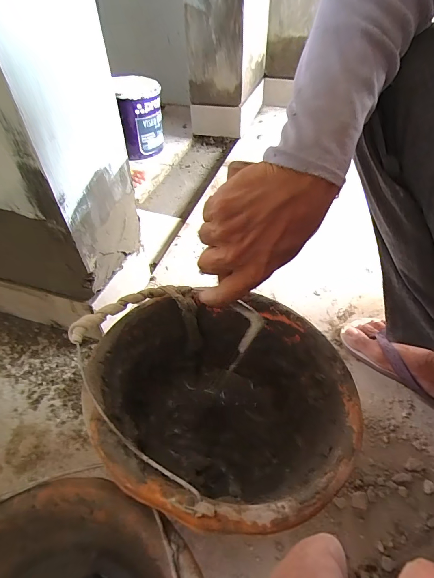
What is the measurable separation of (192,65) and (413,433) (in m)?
1.012

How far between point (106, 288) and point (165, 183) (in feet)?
1.767

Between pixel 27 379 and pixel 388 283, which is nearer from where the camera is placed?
pixel 388 283

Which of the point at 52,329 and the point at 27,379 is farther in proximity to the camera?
the point at 52,329

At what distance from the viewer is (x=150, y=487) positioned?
0.238 metres

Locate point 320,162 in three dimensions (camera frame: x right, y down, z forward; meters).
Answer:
(0.076, -0.093, 0.239)

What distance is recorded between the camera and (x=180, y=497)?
0.235m

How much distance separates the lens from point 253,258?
0.855ft

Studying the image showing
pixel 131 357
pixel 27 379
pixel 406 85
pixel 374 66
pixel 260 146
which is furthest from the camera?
pixel 260 146

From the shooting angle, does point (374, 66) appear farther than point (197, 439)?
No

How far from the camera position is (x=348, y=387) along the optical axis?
0.321m

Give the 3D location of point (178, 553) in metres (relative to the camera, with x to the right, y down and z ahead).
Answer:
(-0.028, 0.194, 0.237)

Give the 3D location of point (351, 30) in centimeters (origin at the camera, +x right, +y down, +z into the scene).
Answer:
(9.5, -18.2, 23.0)

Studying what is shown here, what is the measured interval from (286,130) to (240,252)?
0.098 meters

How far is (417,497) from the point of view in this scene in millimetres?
391

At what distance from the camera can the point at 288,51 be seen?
1181 millimetres

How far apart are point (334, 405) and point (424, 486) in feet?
0.654

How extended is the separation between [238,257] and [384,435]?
357mm

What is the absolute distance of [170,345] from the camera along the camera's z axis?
407mm

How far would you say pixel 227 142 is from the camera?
109.0cm

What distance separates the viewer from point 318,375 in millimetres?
349

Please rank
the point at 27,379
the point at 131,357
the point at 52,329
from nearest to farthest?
the point at 131,357
the point at 27,379
the point at 52,329

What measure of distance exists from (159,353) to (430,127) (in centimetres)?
34.7
